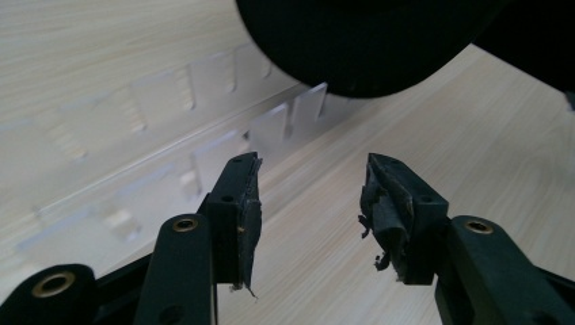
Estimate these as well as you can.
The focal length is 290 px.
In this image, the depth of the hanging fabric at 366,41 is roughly 20 cm.
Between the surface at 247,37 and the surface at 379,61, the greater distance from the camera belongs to the surface at 247,37.
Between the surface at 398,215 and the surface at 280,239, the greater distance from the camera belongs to the surface at 280,239.
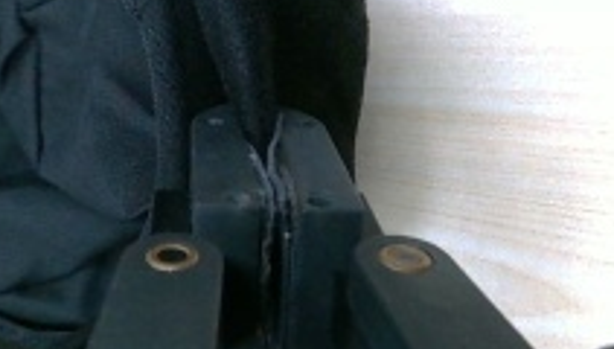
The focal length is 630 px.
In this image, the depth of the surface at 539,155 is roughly 18 cm.
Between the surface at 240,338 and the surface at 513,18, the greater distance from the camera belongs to the surface at 513,18.
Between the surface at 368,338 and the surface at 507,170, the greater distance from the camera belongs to the surface at 507,170.
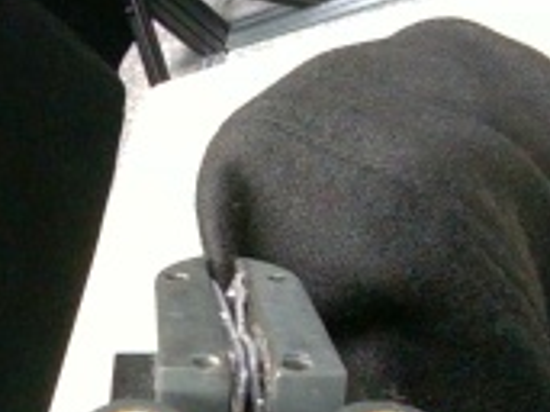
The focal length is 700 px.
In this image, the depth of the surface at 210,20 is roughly 175 cm.
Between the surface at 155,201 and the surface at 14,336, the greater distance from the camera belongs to the surface at 14,336.
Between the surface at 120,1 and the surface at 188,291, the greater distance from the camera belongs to the surface at 120,1.
